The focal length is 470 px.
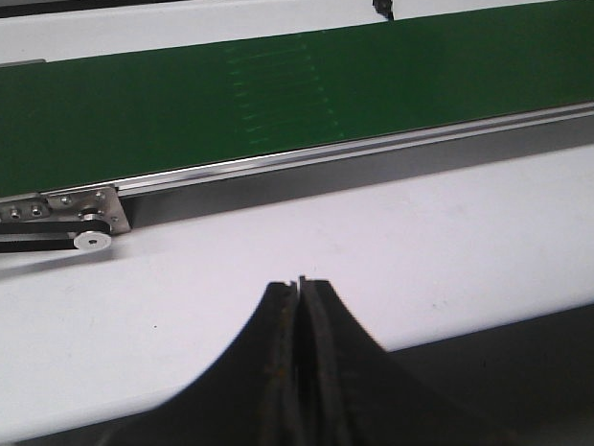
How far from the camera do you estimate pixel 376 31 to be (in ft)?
1.55

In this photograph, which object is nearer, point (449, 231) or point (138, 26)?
point (449, 231)

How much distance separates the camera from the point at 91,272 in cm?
39.6

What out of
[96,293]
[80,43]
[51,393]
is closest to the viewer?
[51,393]

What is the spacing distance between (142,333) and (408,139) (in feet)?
0.89

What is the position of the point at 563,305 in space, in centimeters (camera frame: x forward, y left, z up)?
(40.0, -22.3, -6.9)

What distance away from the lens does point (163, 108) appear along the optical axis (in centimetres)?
40.4

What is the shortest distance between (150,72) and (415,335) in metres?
0.33

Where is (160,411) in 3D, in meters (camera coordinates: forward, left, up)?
(0.063, 0.018, -0.025)

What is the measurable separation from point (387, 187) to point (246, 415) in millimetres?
410

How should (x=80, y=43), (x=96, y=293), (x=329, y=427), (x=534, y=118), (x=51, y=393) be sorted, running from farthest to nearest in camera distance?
(x=80, y=43) > (x=534, y=118) > (x=96, y=293) > (x=51, y=393) > (x=329, y=427)

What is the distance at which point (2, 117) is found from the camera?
39.0 cm

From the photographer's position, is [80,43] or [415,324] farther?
[80,43]

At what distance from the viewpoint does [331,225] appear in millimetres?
431

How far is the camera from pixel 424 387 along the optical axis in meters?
0.07

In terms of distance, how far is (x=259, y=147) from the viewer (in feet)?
1.27

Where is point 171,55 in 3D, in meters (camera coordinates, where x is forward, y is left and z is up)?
(0.439, 0.118, 0.158)

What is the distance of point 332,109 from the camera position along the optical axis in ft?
1.35

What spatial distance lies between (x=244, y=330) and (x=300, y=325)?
0.02 meters

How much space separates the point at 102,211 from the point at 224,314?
0.13m

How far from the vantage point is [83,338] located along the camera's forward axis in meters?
0.37

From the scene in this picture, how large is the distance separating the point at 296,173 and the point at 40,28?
36.4cm

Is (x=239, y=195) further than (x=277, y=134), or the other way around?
(x=239, y=195)
